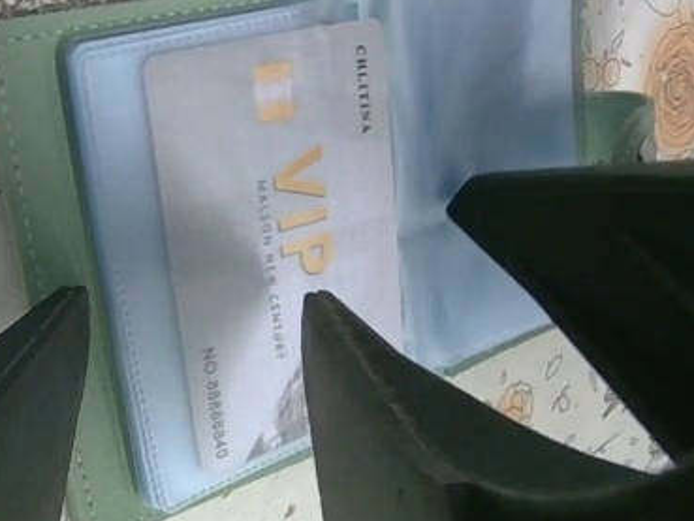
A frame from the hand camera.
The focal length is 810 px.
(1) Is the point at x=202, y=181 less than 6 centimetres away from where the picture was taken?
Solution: no
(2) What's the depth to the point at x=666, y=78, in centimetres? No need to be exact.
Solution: 26 centimetres
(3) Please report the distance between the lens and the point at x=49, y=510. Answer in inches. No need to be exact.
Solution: 5 inches
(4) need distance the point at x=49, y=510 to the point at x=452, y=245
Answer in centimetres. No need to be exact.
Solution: 12 centimetres
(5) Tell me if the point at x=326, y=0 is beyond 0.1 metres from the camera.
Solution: yes
